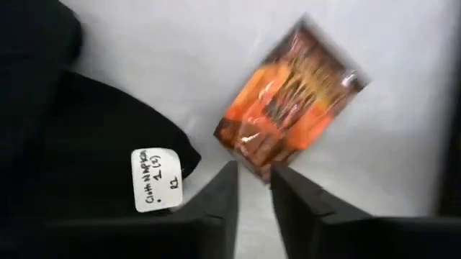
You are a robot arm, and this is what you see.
Q1. Tell me the width of the orange-brown printed packet at [303, 85] in the real world. Answer in cm.
A1. 7.9 cm

